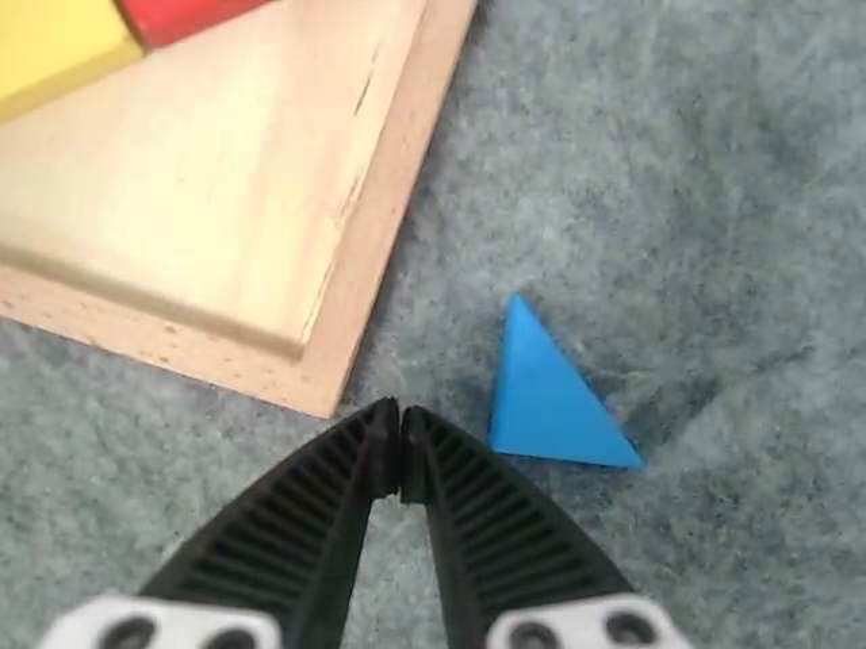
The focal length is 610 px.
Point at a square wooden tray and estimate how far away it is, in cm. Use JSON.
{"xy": [203, 206], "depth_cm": 12.9}
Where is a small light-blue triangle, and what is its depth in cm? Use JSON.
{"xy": [548, 415], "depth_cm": 13.2}
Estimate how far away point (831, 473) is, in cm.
14.6
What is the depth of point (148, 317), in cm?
12.2
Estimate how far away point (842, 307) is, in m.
0.14
